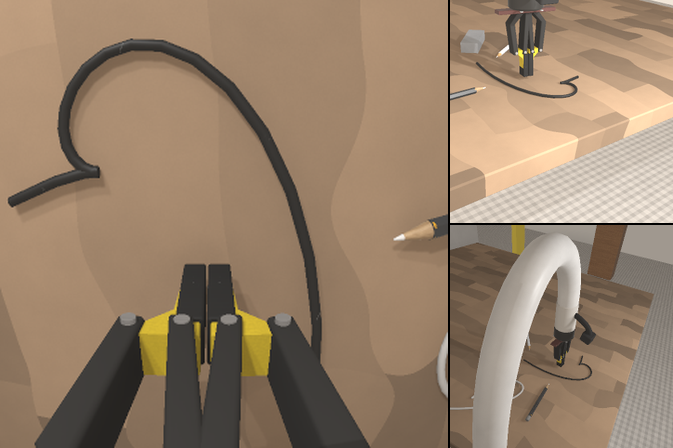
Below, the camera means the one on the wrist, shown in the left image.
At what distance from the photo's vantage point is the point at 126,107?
0.427 ft

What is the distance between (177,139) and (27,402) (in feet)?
0.544

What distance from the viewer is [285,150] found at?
137mm

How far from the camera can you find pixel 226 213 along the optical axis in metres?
0.143

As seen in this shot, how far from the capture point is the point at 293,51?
0.126m

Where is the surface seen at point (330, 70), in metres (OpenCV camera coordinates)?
(0.041, -0.058, 0.129)

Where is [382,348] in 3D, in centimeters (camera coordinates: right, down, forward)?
(7.9, 6.2, 16.5)

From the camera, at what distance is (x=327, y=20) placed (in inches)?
4.84

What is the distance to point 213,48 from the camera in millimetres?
125

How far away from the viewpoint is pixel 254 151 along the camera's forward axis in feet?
0.449

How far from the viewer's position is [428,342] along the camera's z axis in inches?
6.54

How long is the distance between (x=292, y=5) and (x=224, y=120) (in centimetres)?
5.2

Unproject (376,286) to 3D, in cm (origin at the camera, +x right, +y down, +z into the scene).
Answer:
(6.9, 2.9, 15.5)

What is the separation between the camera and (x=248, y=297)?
0.154 metres
